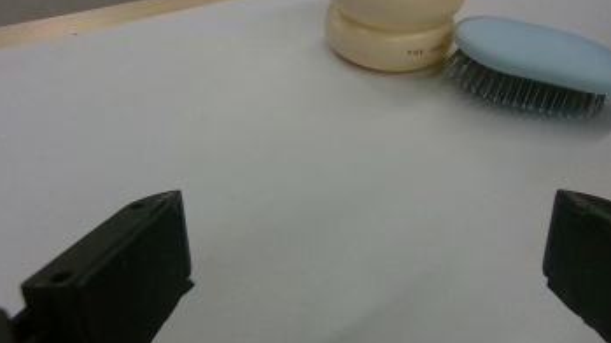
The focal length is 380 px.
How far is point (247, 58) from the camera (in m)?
0.289
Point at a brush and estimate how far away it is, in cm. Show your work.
Position in the image: (522, 63)
Endpoints: (570, 117), (586, 40)
Size in the image = √((586 - 570)² + (117 - 40)²) = 79 px
Real size ≈ 5.1 cm
Depth = focal length × real size / size in the image = 380 × 5.1 / 79 = 24.5 cm
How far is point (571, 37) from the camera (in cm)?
25.4
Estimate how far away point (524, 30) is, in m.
0.258
